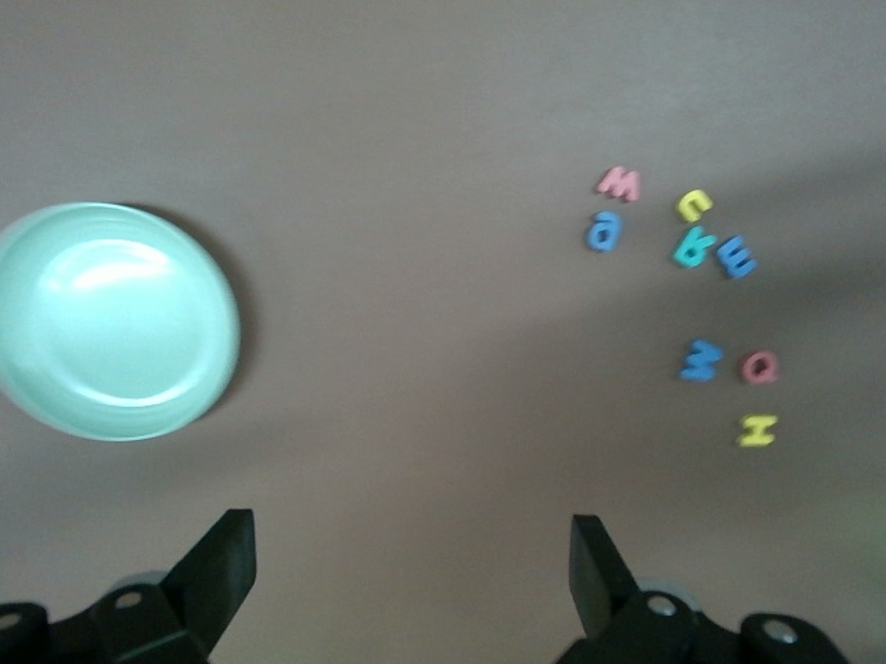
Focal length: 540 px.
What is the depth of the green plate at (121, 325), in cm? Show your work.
True size ≈ 19.7 cm
Opposite edges: (119, 206), (119, 440)
Size in pixels = 440 − 206 = 234 px
Distance = focal length × true size ÷ size in pixels = 540 × 19.7 ÷ 234 = 45.5 cm
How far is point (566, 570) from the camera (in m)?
0.565
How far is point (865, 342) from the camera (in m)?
0.540
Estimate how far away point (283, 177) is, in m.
0.448
